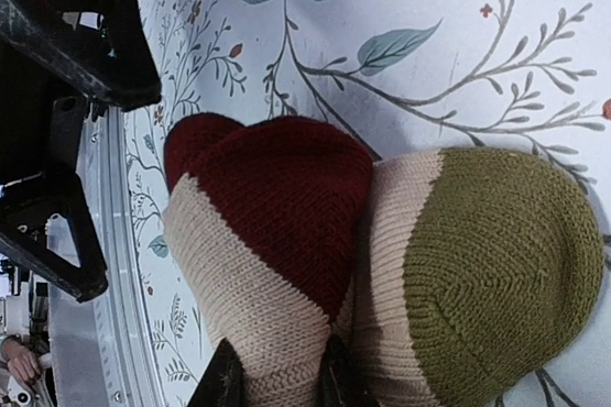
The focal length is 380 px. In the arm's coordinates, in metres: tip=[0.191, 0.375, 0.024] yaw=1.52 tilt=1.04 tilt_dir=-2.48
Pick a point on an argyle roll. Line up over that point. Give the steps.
Argyle roll: pixel (454, 261)
Going straight down, the gripper lands at: (339, 337)
Offset right in the image: about 0.047 m
Offset up in the image: about 0.023 m
Image right, in the arm's axes = (cos(yaw), sin(yaw)) = (cos(1.52), sin(1.52)) = (0.051, 0.999)
Image up, in the arm's axes = (-sin(yaw), cos(yaw)) = (-0.999, 0.051)
Move = offset right * image right + offset up * image up = 0.047 * (0.051, 0.999) + 0.023 * (-0.999, 0.051) = (-0.021, 0.048) m
Target = tip + move = (0.191, 0.375) + (-0.021, 0.048) = (0.170, 0.423) m
Distance to move = sqrt((-0.021)^2 + 0.048^2) = 0.052 m
Lined up before moving (within 0.02 m)? 0.052 >= 0.02, so no
